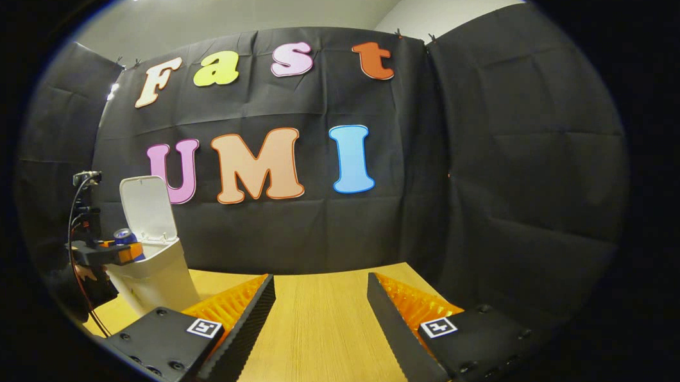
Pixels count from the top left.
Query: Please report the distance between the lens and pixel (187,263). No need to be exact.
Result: 28 inches.
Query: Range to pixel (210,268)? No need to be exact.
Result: 29 inches.
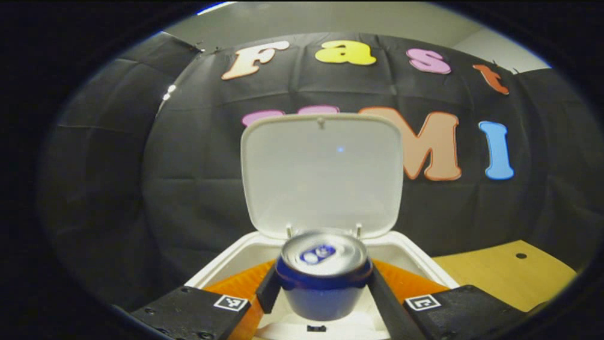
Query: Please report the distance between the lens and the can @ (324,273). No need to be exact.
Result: 4 inches.
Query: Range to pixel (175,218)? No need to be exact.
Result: 25 inches.
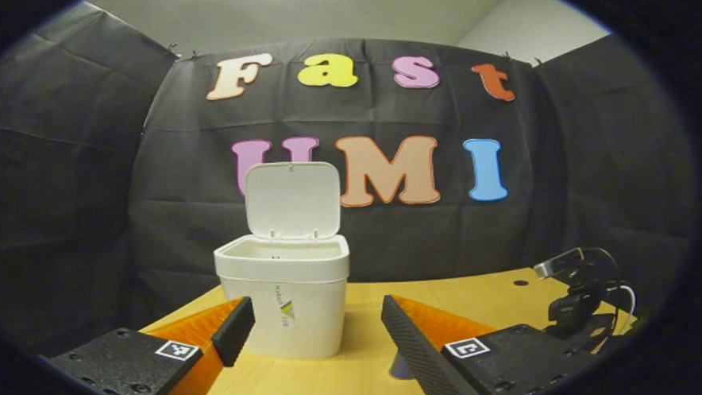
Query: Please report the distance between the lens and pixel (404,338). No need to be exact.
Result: 4 inches.
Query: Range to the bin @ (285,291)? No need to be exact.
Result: 13 inches.
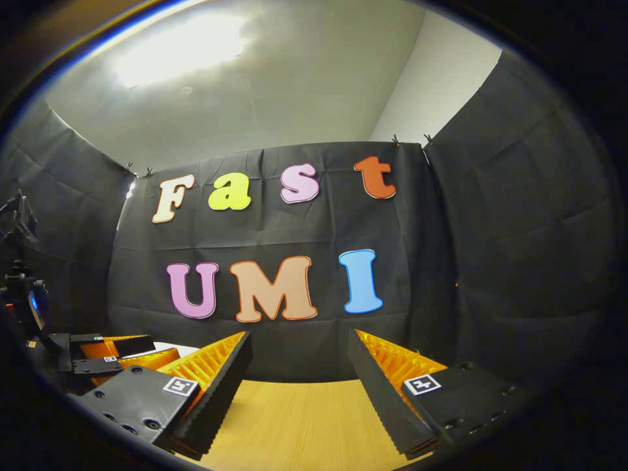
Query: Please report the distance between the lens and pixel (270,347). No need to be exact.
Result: 30 inches.
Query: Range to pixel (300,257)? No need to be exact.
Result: 36 inches.
